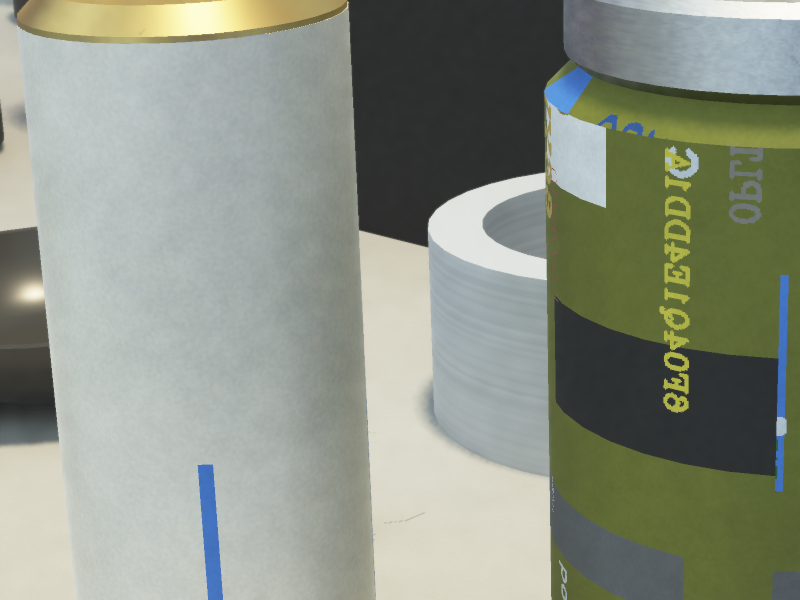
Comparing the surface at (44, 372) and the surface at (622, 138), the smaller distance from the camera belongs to the surface at (622, 138).
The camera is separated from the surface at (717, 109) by 0.283m.
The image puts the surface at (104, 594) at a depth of 0.324m.
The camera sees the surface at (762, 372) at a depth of 0.289m.
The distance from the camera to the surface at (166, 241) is 0.297m.
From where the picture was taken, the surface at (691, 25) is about 0.280m away.
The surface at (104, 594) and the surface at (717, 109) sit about 0.130m from each other.
